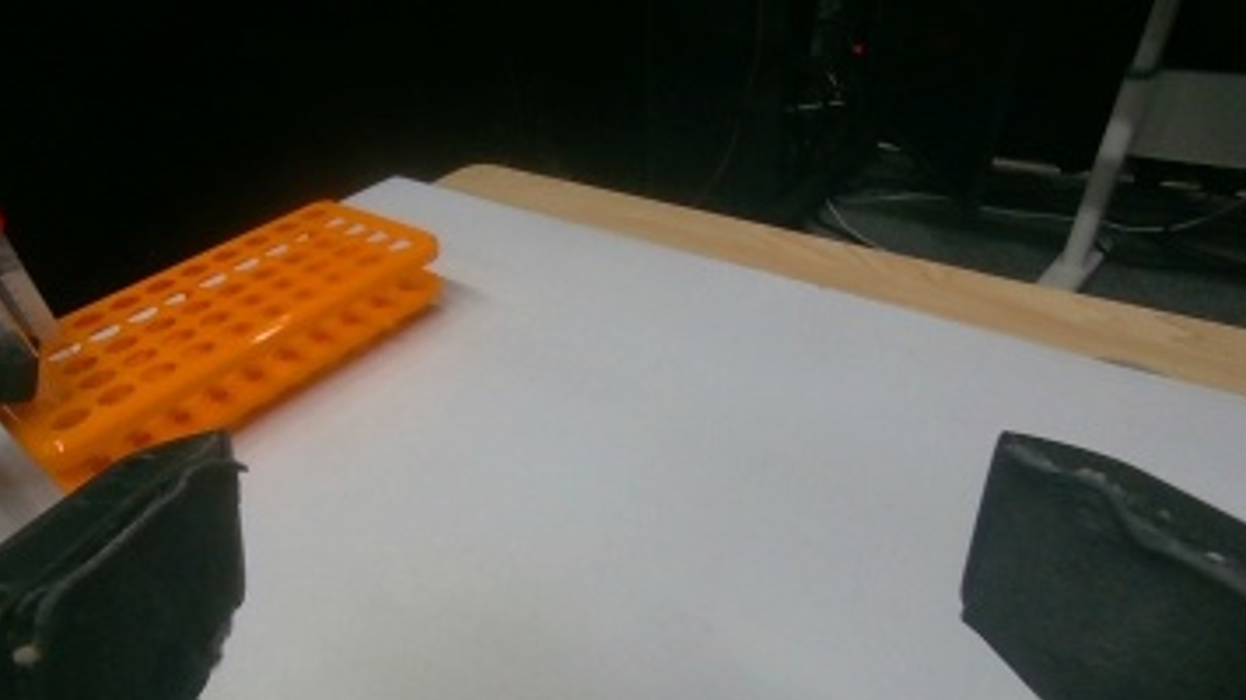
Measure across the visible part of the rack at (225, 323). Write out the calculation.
True size ≈ 23.9 cm
Opposite edges: (11, 435), (434, 240)
Size in the image = sqrt((434 - 11)^2 + (435 - 240)^2) = 466 px
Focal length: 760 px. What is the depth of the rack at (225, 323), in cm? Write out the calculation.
Depth = focal length * true size / size in the image = 760 * 23.9 / 466 = 39.0 cm
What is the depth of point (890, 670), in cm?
25.4
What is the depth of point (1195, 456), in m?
0.309
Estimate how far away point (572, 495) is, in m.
0.338
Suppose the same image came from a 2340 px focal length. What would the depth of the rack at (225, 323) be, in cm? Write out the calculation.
Depth = focal length * true size / size in the image = 2340 * 23.9 / 466 = 120.0 cm
